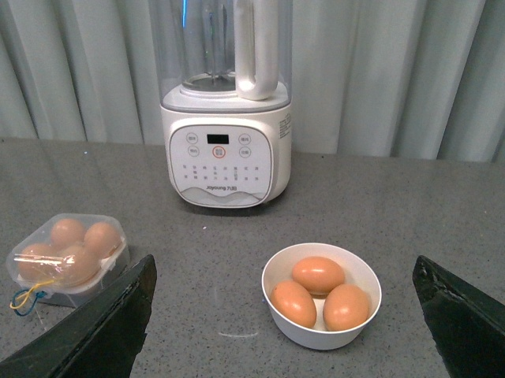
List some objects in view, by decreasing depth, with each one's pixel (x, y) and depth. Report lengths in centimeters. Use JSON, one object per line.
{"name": "white blender", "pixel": [162, 12], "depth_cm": 42.7}
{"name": "brown egg", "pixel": [65, 232], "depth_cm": 37.9}
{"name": "brown egg", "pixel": [102, 239], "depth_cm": 37.6}
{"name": "white bowl", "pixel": [278, 268], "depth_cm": 35.0}
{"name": "clear plastic container", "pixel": [71, 257], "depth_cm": 33.9}
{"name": "brown egg", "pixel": [319, 276], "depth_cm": 33.7}
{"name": "brown egg", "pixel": [33, 264], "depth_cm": 33.7}
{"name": "brown egg", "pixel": [78, 265], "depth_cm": 33.7}
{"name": "brown egg", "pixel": [293, 301], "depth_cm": 30.6}
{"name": "brown egg", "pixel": [346, 306], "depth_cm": 29.9}

